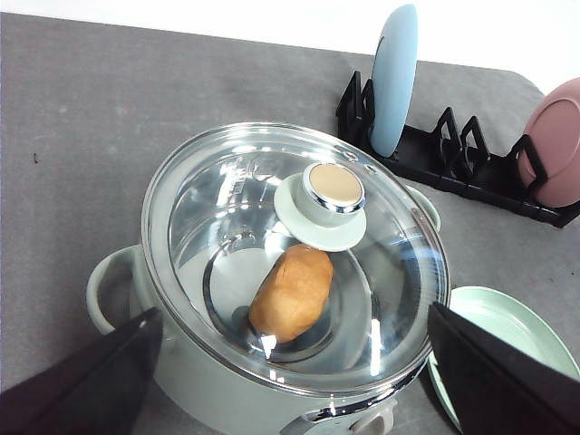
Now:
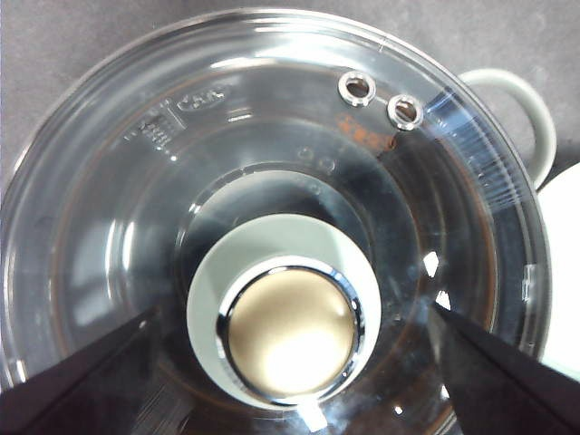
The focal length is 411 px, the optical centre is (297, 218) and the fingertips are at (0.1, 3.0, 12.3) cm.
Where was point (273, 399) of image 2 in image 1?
[333, 203]
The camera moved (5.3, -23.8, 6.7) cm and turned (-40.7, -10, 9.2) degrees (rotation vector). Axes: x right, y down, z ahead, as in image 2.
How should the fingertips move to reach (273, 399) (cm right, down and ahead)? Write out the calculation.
Same point in image 1: (333, 203)
Lens distortion: small
With the camera's turn undone = (333, 203) rotated by (40.7, 10, -9.2) degrees = (403, -188)
Disparity in y = -188 - 399 = -587 px
Pixels from centre = -188 - 218 = -406 px
Depth = (focal length × move down - pixels from centre × move ahead) / disparity = (411 × (-23.8) - (-406) × 6.7) / (-587) = (-9781.8 - (-2720.2)) / (-587) = -7061.6 / (-587) = 12.0 cm
Right of the camera = (x - centre x) × depth / focal length = (273 - 297) × 12.0 / 411 = -0.7 cm
Down from the camera = (y - centre y) × depth / focal length = (399 - 218) × 12.0 / 411 = 5.3 cm
Offset = (right, down, depth) - fingertips = (-0.7, 5.3, 12.0) - (0.1, 3.0, 12.3) = (-0.8, 2.3, -0.3) cm
Between the fingers? no
